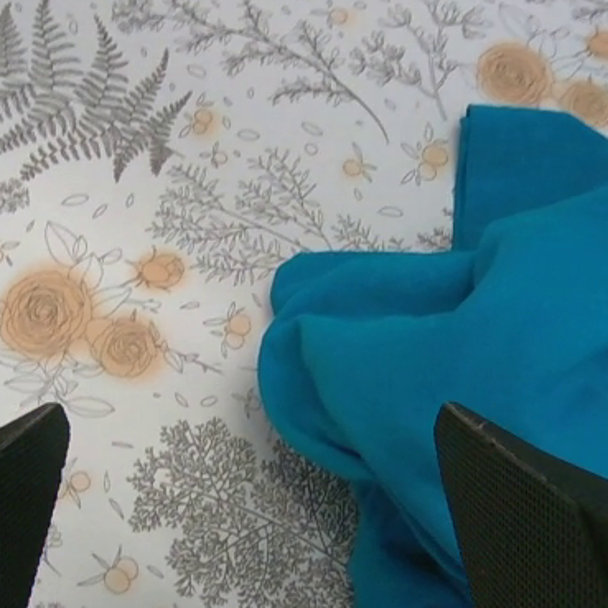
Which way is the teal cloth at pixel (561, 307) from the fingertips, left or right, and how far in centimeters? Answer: 9.3 cm right.
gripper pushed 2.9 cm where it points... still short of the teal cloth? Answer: Yes.
